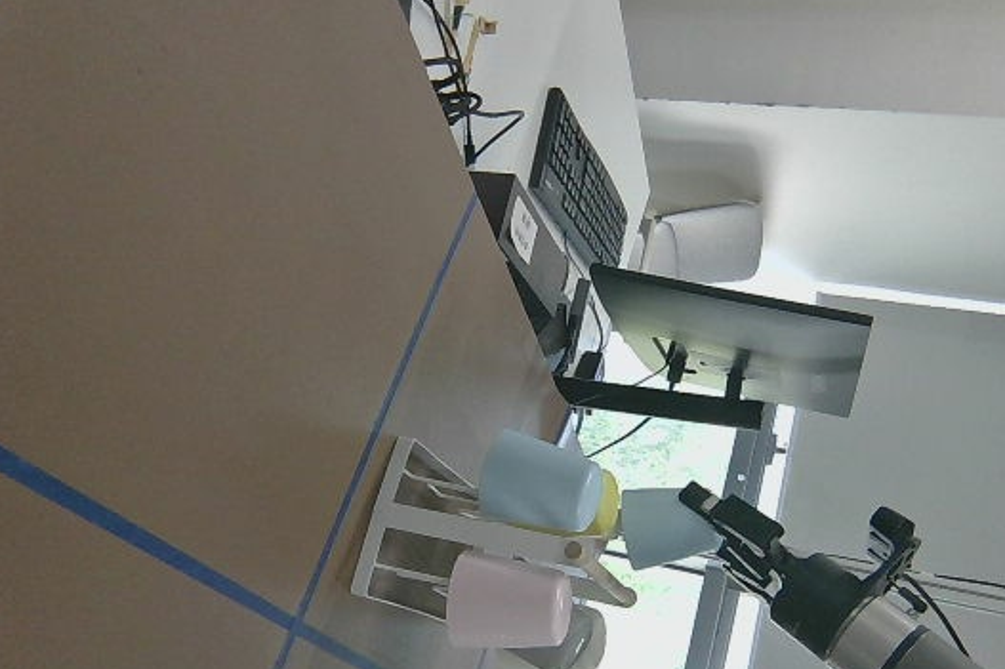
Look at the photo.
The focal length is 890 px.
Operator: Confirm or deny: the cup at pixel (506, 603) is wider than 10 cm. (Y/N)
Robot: N
